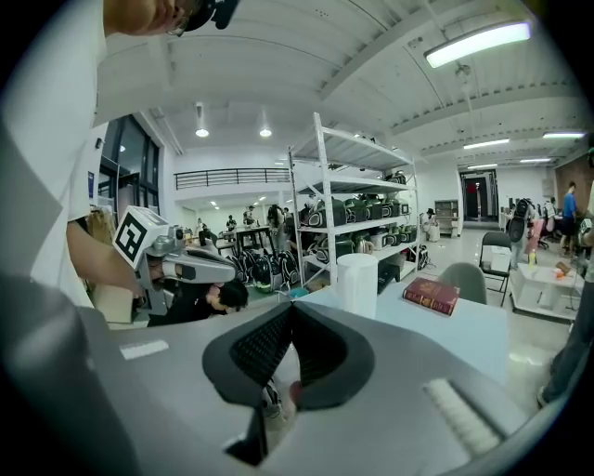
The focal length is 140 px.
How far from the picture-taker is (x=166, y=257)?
157mm

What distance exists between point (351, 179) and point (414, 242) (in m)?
1.61

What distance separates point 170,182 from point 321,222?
705.5cm

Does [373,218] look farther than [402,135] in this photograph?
No

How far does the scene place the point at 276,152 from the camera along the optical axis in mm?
6799

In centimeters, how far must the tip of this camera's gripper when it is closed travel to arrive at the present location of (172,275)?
17.9

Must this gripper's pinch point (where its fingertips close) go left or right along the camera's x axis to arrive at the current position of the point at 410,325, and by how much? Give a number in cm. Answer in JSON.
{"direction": "right", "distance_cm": 40.9}

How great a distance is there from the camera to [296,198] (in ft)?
5.11

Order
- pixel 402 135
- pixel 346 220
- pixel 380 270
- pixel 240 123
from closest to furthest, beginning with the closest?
pixel 380 270, pixel 346 220, pixel 402 135, pixel 240 123

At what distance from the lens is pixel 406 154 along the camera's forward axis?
269.2 centimetres

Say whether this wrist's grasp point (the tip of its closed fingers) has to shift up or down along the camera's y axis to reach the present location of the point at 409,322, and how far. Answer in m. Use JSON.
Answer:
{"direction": "down", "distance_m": 0.261}

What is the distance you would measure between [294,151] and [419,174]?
5078mm

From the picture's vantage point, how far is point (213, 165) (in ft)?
19.07

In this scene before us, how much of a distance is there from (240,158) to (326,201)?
686.7 centimetres

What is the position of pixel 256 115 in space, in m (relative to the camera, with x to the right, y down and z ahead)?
(-1.428, -4.473, 4.313)

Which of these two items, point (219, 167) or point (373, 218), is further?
point (219, 167)

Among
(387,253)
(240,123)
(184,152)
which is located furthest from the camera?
(184,152)

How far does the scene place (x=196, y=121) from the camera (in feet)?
12.23

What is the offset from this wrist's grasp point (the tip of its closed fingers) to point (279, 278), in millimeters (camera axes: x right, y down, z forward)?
(-168, 479, 1531)

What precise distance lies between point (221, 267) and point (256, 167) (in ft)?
24.39

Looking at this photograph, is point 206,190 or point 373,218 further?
point 206,190

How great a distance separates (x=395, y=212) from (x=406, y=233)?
0.39 metres

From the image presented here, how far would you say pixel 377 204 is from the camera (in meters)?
1.54

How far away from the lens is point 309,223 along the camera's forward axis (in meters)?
1.37

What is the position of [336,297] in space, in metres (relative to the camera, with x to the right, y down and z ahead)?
(0.202, 0.303, 0.628)

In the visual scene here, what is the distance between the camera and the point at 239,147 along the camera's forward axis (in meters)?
6.12

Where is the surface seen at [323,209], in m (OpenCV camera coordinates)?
(0.256, -0.215, 1.217)
